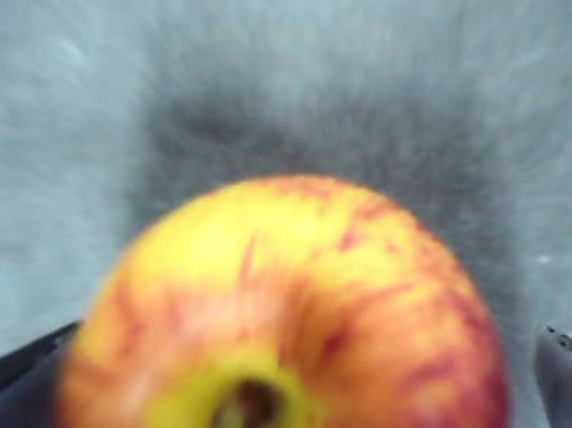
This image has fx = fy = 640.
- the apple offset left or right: Left by 0.6 centimeters
